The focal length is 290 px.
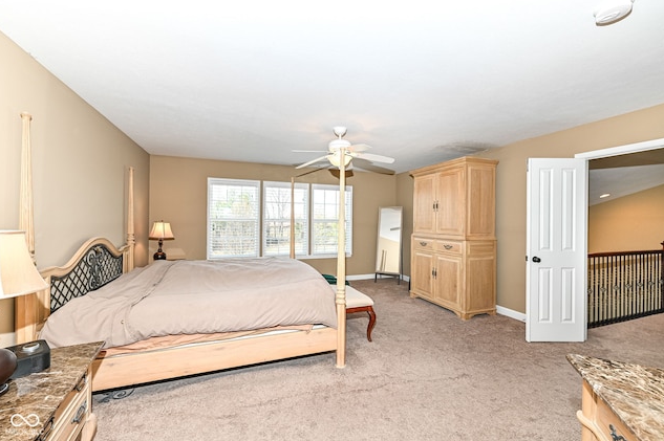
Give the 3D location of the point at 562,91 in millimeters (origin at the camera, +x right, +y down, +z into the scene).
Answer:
(1961, -1098, 2498)

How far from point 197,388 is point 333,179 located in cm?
461

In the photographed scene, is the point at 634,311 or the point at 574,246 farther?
the point at 634,311

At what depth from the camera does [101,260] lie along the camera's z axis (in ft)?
9.78

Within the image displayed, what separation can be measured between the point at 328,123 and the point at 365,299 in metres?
2.01

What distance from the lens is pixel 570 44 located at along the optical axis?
1828 millimetres

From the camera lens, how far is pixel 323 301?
2745mm

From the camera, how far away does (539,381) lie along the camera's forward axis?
8.23 feet

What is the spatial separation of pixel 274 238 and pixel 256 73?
3948mm

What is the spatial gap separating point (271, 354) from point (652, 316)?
5533mm

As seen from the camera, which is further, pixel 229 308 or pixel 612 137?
pixel 612 137

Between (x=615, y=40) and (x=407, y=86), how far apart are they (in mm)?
1266

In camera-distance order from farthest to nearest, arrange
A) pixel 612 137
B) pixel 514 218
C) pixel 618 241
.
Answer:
pixel 618 241 > pixel 514 218 > pixel 612 137

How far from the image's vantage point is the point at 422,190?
5006mm

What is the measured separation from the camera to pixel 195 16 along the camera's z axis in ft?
5.17

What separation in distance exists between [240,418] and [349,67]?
2594 millimetres

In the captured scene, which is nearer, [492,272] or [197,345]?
[197,345]

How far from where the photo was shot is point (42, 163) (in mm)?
2153

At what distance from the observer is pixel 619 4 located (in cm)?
144

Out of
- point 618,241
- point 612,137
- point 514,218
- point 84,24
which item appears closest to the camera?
point 84,24

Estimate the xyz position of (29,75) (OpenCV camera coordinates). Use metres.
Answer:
(-2.06, -0.99, 2.00)

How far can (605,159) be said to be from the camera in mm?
4100

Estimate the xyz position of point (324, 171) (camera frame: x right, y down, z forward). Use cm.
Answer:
(-16, -103, 613)
